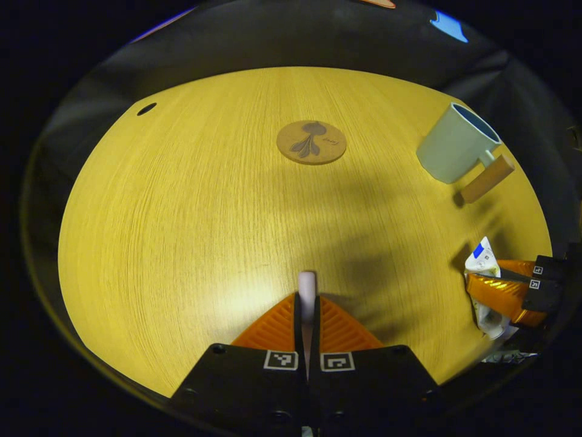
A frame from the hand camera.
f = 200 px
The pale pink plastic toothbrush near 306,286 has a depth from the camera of 134 millimeters.
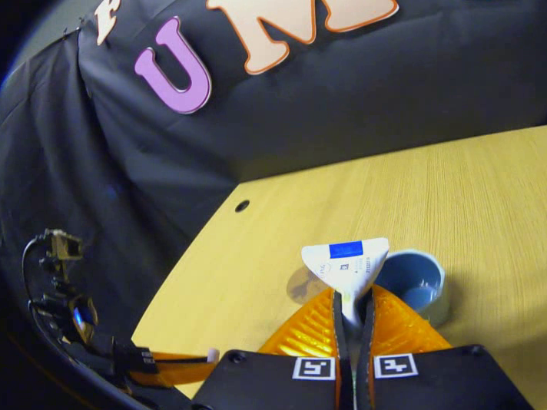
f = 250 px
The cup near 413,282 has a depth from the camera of 235 millimeters.
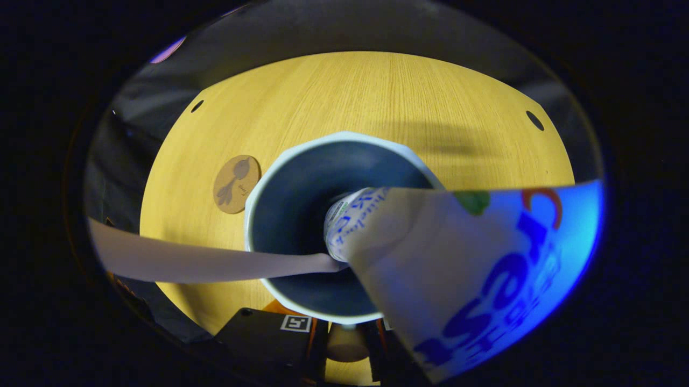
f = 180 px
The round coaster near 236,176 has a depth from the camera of 184 millimeters.
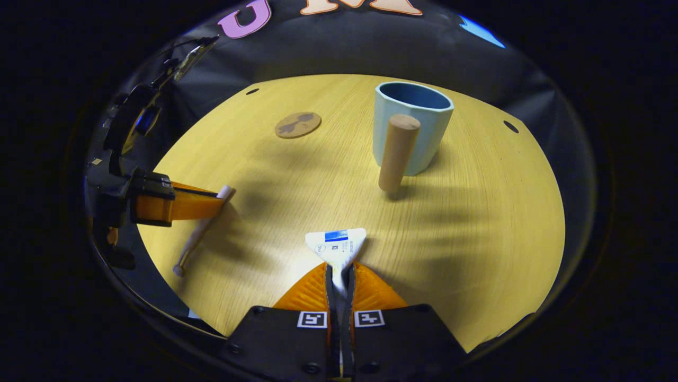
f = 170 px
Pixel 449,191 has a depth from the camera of 168 millimeters.
